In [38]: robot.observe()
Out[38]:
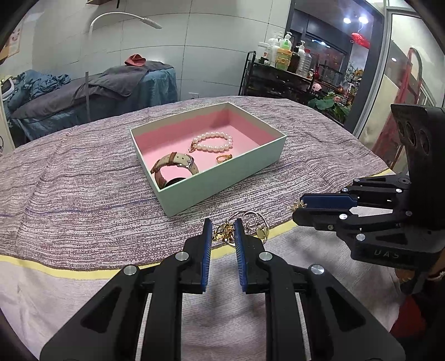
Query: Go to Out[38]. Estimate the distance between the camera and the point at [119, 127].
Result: 33.1 cm.
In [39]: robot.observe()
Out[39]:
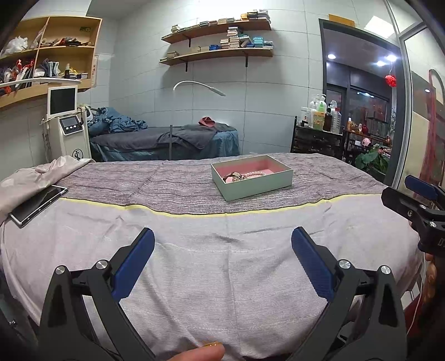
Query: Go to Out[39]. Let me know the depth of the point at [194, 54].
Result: 134.7 cm.
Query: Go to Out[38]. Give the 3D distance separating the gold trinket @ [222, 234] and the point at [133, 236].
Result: 10.8 cm.
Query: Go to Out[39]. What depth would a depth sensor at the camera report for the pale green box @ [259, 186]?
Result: 42.5 cm.
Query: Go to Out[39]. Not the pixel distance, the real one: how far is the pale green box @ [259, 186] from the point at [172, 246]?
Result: 25.9 cm.
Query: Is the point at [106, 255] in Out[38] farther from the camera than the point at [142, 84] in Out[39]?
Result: No.
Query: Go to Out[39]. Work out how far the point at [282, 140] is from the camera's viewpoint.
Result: 151.8 cm.
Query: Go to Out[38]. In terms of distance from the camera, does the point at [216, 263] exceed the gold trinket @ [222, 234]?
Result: Yes.
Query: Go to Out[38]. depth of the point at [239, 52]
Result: 103.7 cm.
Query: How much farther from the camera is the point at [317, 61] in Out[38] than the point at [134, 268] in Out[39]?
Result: 323.6 cm.
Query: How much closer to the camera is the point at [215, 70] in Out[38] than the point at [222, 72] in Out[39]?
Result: 33.9 cm.
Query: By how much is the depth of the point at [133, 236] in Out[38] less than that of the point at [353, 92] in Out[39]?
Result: 301.7 cm.
